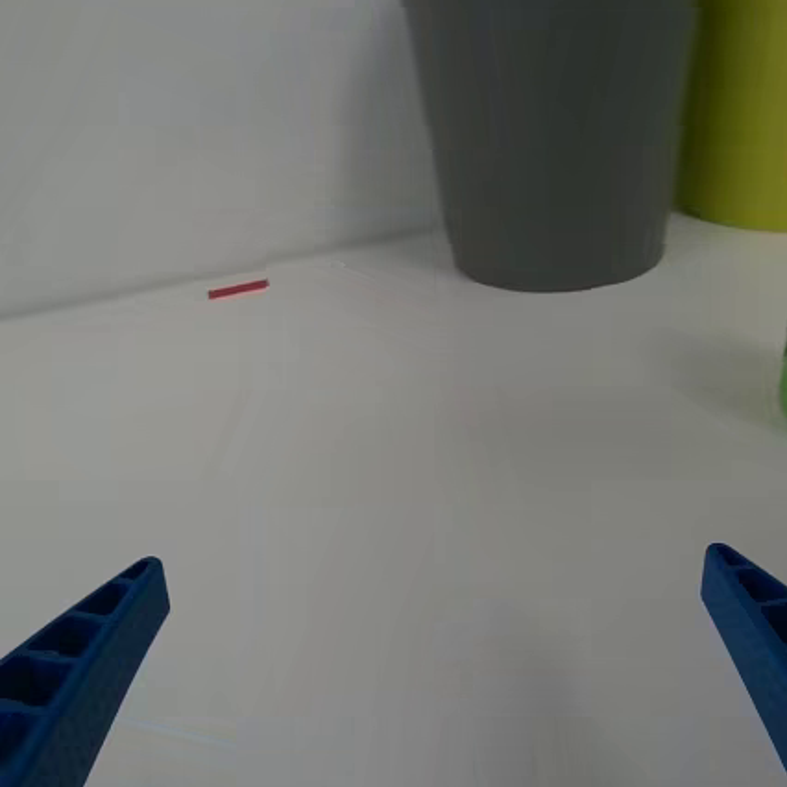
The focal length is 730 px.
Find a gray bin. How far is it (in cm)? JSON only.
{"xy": [553, 76], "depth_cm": 41.0}
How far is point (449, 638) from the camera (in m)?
0.24
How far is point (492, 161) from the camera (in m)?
0.45
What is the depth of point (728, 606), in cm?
12.8
